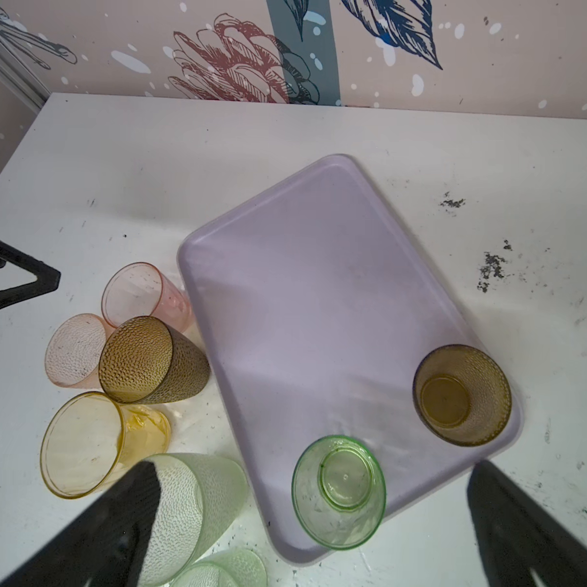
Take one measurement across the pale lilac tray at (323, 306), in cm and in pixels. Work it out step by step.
Actual span ≈ 38.8 cm
Edge pixels: (240, 205), (412, 502)
Apparent span = √((412 − 240)² + (502 − 205)²) = 343 px
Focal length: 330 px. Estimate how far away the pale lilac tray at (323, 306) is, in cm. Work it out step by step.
Distance = focal length × actual span ÷ apparent span = 330 × 38.8 ÷ 343 = 37.3 cm
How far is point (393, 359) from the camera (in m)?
0.358
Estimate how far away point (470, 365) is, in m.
0.299
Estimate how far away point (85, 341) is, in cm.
36.8
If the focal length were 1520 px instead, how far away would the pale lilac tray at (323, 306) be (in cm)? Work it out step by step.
Distance = focal length × actual span ÷ apparent span = 1520 × 38.8 ÷ 343 = 171.9 cm
